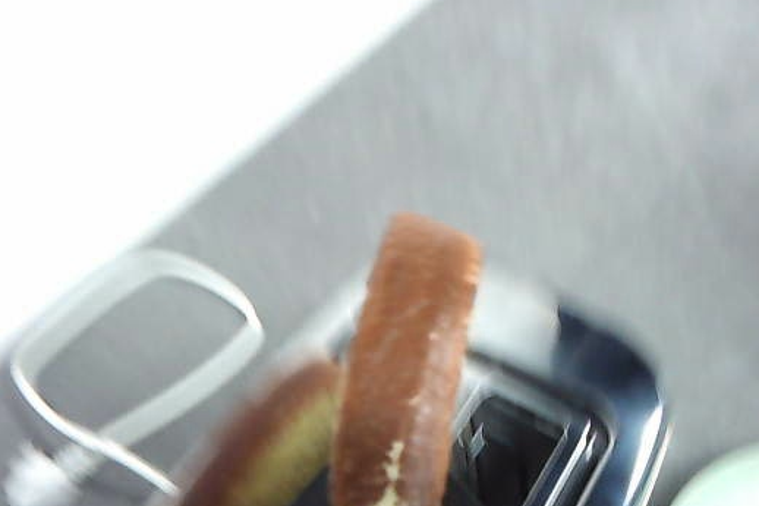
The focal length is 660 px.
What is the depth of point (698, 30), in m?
0.728
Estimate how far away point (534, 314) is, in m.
0.285
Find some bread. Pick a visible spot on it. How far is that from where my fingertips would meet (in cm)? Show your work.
Where the fingertips would meet: pixel (390, 465), depth ≈ 12.3 cm
Bread: pixel (391, 448), depth ≈ 7.9 cm
Ahead = object depth - fingertip depth = 7.9 - 12.3 = -4.4 cm
Right of the fingertips ≈ 0.0 cm
Down from the fingertips ≈ -1.3 cm
Straight-line distance = √(ahead² + right² + down²) = √((-4.4)² + 0.0² + (-1.3)²) = 4.6 cm
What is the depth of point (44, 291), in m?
0.591
